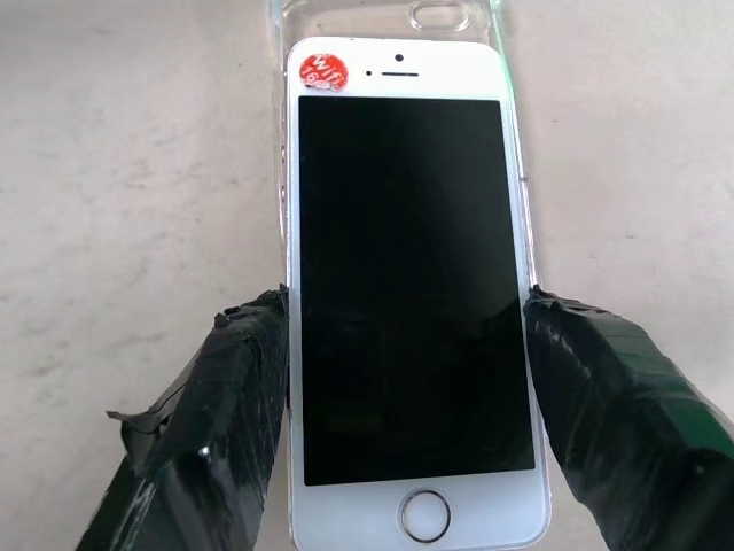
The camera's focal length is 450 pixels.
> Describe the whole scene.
A white smartphone with a dark screen and a round home button lies on a clear plastic case, on a pale, slightly marked surface. A red sticker reading "wifi" is at the phone's upper left corner. Two gripper fingers wrapped in shiny black material sit on either side of the phone.
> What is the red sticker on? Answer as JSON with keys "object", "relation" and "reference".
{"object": "red sticker", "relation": "on", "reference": "white phone"}
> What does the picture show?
Two black-wrapped gripper fingers are on either side of a white smartphone with a clear case on a pale surface.
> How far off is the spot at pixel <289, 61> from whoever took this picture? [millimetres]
110 mm
